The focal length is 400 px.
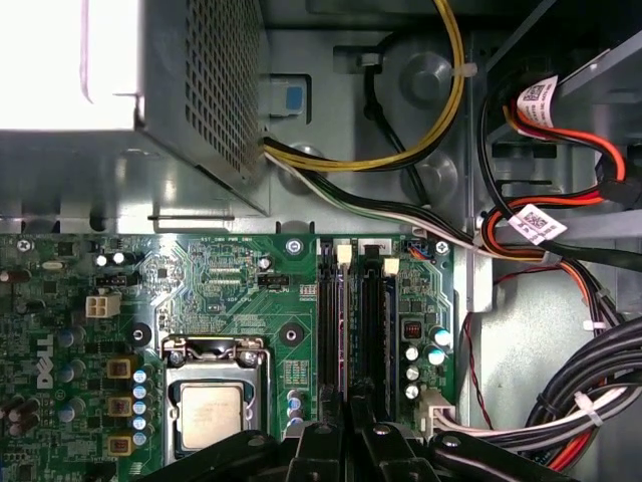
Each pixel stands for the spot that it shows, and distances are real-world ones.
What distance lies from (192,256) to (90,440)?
4.05 inches

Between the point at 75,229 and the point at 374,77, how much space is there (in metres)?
0.17

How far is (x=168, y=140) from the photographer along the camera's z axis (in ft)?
0.21

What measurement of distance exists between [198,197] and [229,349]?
0.09m

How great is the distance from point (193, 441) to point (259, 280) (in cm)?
8.3

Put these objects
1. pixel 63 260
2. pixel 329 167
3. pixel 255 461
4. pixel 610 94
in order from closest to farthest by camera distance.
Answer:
pixel 255 461 → pixel 610 94 → pixel 329 167 → pixel 63 260

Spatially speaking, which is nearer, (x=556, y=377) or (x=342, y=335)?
(x=556, y=377)

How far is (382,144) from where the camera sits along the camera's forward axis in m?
0.21

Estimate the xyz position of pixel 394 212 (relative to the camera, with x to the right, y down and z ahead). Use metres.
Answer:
(0.036, -0.016, 0.193)

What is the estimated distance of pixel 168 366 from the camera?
0.19 m

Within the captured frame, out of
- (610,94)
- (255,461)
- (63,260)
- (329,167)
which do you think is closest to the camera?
(255,461)

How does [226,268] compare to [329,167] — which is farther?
[226,268]

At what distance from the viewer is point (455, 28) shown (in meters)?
0.14

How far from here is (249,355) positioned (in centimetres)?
19.2

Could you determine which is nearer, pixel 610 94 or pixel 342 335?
pixel 610 94

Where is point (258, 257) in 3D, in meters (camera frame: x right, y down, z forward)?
(-0.031, 0.006, 0.195)

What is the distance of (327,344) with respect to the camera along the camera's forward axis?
0.620 ft

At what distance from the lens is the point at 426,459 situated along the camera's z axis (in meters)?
0.10

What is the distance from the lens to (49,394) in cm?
19.3

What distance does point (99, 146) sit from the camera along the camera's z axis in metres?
0.06

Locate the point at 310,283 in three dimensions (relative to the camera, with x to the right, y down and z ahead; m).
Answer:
(-0.005, 0.019, 0.195)

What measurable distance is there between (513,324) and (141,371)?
0.19 m

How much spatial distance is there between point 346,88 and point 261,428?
17.5cm
